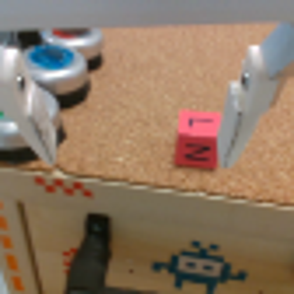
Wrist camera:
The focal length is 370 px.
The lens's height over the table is 20.7cm.
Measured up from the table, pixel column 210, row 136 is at 3.5cm.
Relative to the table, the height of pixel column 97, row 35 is 3.4cm.
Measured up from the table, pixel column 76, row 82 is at 2.5cm.
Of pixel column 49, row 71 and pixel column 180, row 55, pixel column 49, row 71 is higher.
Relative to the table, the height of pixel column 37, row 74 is 3.4cm.
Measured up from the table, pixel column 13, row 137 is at 2.2cm.
